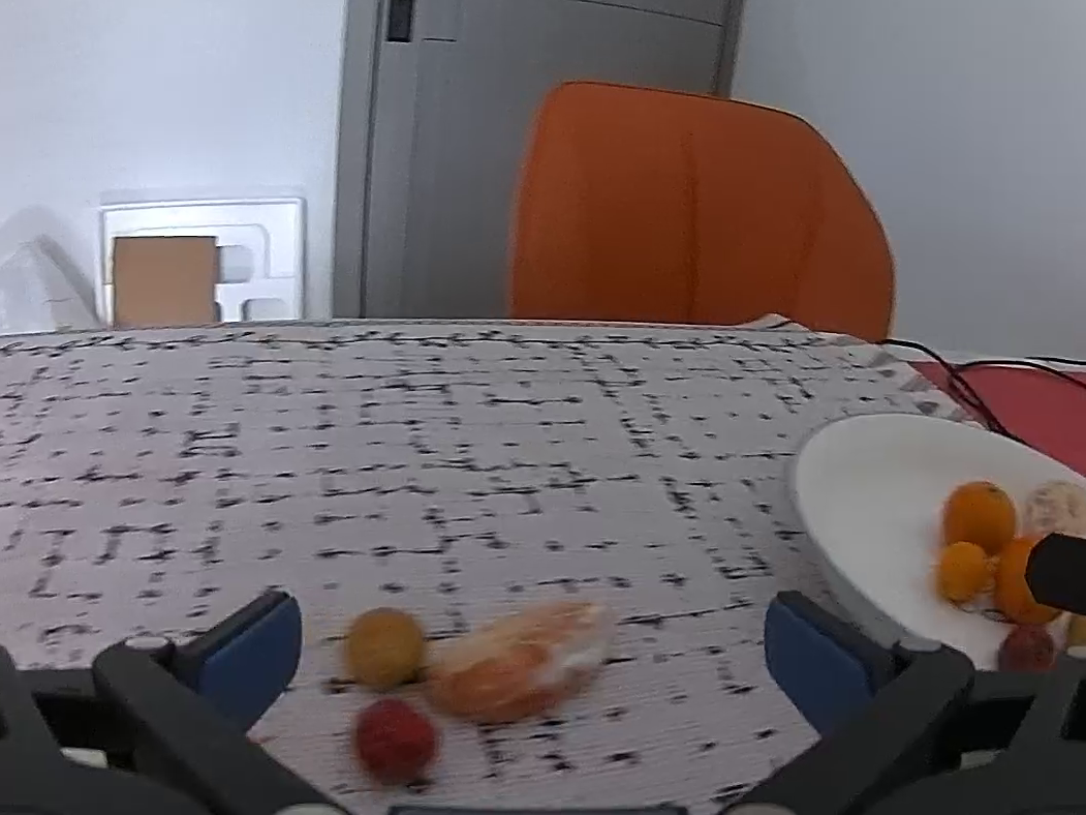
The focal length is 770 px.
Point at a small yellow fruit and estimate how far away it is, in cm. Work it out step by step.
Position in the image: (385, 645)
Endpoints: (344, 650), (427, 650)
Apparent size = 427 − 344 = 83 px
Real size ≈ 2.6 cm
Distance from the camera = focal length × real size / apparent size = 770 × 2.6 / 83 = 24.1 cm
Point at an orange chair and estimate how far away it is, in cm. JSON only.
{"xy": [695, 224], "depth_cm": 81.0}
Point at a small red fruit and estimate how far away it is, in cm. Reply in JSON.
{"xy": [396, 742], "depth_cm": 19.4}
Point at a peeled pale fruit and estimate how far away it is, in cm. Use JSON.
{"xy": [1059, 509], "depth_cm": 31.5}
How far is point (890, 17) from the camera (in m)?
1.11
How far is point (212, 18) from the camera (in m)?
1.33
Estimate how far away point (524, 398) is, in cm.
40.9
